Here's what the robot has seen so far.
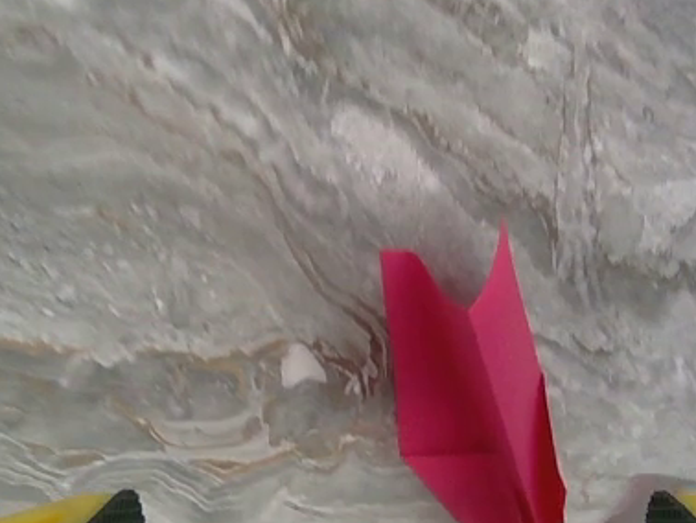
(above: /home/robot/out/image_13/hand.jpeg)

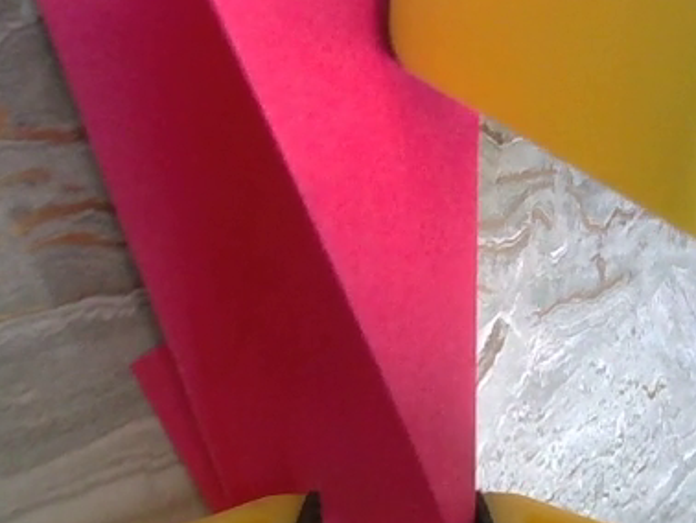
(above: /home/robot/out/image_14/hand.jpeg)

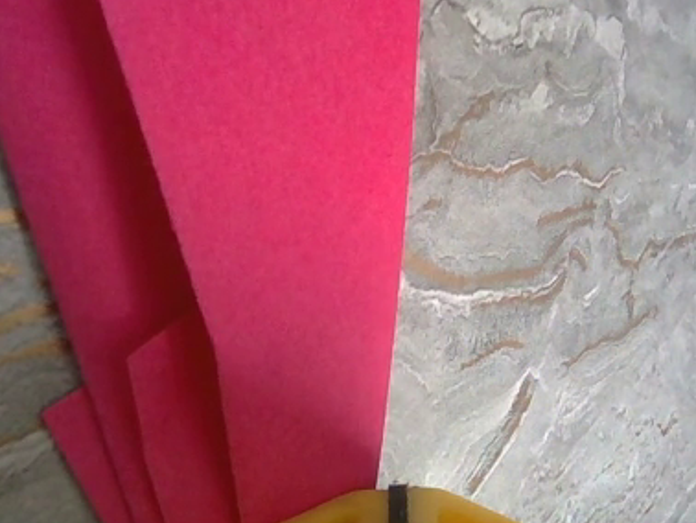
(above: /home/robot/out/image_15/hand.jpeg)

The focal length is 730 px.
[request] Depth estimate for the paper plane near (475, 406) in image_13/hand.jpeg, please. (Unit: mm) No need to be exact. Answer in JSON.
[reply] {"estimate_mm": 331}
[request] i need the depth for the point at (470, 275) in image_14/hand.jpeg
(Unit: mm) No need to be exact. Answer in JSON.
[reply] {"estimate_mm": 82}
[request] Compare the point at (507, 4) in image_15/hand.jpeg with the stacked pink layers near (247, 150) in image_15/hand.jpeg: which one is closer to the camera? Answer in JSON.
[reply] {"estimate": "stacked pink layers near (247, 150) in image_15/hand.jpeg"}
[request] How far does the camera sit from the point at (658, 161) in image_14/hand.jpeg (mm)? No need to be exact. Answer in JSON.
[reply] {"estimate_mm": 51}
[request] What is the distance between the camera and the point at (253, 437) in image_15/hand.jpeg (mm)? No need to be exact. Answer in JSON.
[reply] {"estimate_mm": 73}
